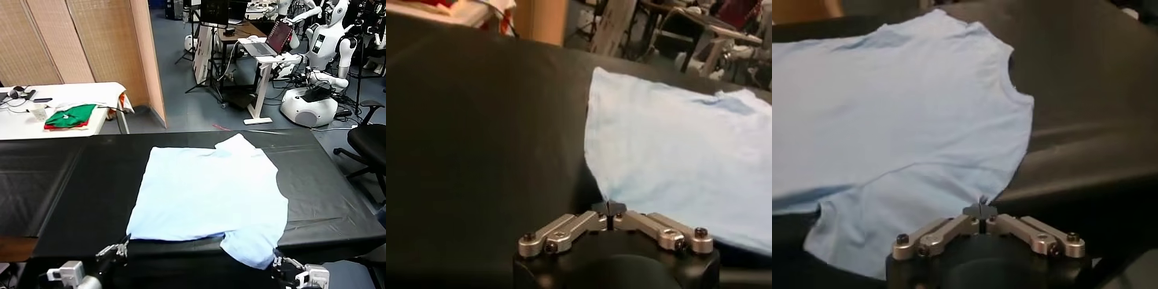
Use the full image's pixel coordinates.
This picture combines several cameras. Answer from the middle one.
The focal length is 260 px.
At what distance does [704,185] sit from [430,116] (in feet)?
1.231

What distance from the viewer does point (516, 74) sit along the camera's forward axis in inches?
19.41

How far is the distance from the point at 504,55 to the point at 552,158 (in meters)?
0.318

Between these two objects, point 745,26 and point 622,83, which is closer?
point 622,83

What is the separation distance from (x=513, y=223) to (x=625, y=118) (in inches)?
10.15

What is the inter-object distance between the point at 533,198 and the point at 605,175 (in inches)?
3.61

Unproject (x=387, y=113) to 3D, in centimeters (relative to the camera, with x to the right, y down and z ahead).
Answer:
(-24.3, -3.9, 34.5)

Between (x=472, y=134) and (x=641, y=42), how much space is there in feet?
7.365

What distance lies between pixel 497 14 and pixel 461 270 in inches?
34.45

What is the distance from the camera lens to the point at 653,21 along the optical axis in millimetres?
2130

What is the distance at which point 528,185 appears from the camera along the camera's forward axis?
29.3cm

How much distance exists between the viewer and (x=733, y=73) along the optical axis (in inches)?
129.28

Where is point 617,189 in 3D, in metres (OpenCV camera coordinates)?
(0.045, 0.053, 0.304)

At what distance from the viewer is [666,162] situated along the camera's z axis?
14.19 inches

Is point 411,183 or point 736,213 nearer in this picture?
point 411,183

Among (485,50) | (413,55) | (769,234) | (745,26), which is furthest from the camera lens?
(745,26)

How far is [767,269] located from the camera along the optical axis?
257mm

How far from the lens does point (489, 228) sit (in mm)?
246

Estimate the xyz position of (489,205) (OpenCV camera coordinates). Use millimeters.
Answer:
(-89, 61, 265)

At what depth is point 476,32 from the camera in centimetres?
61.1

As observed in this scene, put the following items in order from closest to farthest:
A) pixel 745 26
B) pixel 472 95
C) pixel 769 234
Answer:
1. pixel 769 234
2. pixel 472 95
3. pixel 745 26

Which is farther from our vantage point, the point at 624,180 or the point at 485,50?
the point at 485,50

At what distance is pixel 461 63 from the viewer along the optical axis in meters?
0.484
